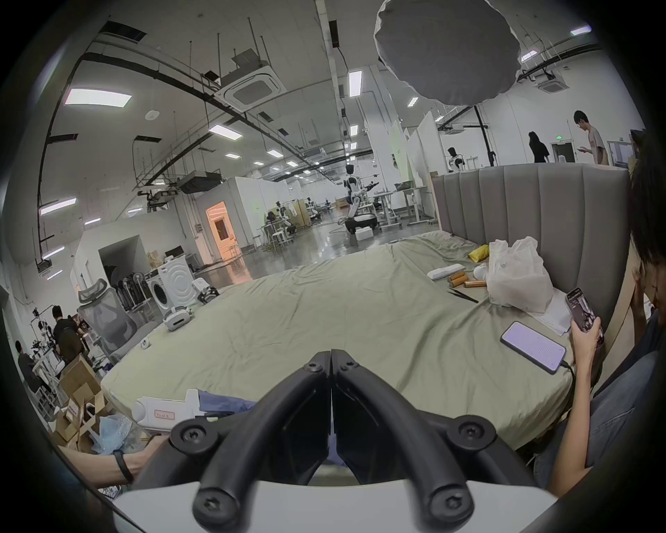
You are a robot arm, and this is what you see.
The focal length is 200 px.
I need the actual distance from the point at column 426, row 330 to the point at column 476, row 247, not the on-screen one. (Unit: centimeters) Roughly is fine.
Approx. 57 cm
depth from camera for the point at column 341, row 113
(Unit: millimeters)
Approx. 5735 mm
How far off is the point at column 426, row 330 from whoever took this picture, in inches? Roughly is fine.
Approx. 17 in
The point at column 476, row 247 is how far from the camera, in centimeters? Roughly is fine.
Approx. 74 cm
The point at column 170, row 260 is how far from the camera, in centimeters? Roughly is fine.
Approx. 234 cm
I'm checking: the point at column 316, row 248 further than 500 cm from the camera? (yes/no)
No
